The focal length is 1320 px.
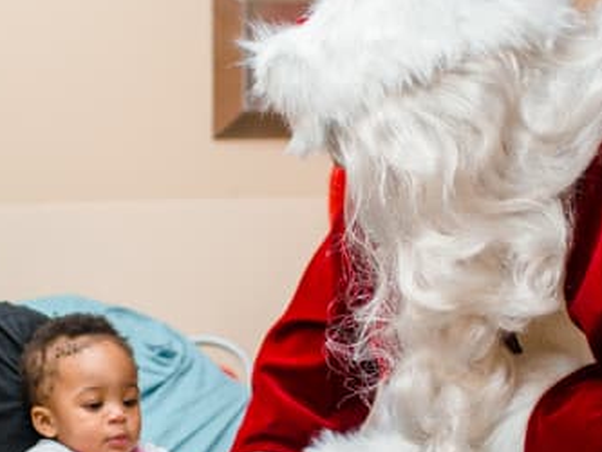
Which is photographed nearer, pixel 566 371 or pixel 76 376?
pixel 566 371

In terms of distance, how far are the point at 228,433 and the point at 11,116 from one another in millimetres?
996

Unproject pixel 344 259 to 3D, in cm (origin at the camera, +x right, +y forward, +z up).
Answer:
(6, 193, -5)

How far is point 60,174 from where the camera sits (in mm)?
3101

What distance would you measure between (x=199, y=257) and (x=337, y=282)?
124 centimetres

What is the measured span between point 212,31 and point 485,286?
1790mm

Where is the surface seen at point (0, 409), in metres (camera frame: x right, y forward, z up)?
(-0.47, 2.03, -0.28)

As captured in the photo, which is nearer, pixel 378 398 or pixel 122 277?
pixel 378 398

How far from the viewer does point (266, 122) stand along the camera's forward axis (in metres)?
3.15

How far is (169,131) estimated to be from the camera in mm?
3128

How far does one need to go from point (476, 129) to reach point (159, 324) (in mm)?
1605

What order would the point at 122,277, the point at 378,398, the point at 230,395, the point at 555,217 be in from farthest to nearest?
the point at 122,277 > the point at 230,395 > the point at 378,398 > the point at 555,217

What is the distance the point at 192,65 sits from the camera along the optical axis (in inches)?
123

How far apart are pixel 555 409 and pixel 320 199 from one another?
1.80 metres

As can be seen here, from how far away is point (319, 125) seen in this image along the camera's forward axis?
150 centimetres

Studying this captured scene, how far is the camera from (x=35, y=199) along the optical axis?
3094 millimetres

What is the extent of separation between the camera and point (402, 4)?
1.46 metres

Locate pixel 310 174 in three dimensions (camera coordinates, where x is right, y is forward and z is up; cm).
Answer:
(2, 320, 12)

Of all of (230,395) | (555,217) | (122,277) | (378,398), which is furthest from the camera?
(122,277)

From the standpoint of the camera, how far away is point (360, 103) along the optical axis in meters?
1.45

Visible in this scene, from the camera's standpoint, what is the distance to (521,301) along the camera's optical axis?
1.43 m

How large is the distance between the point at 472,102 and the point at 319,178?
1801 mm

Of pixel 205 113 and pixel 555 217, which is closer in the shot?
pixel 555 217
